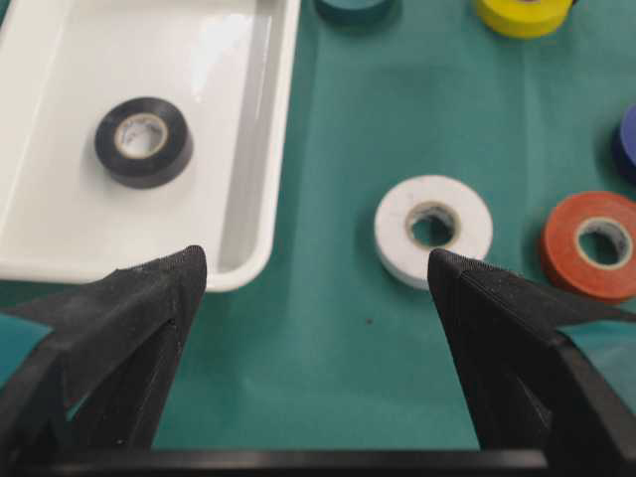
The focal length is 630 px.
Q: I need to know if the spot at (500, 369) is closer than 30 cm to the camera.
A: Yes.
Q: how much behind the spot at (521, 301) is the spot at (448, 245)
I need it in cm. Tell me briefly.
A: 30.0 cm, approximately.
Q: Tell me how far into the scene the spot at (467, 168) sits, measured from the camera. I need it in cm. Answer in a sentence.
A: It's 45.9 cm away.
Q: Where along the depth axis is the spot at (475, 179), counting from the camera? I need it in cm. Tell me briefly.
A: Around 45.6 cm.
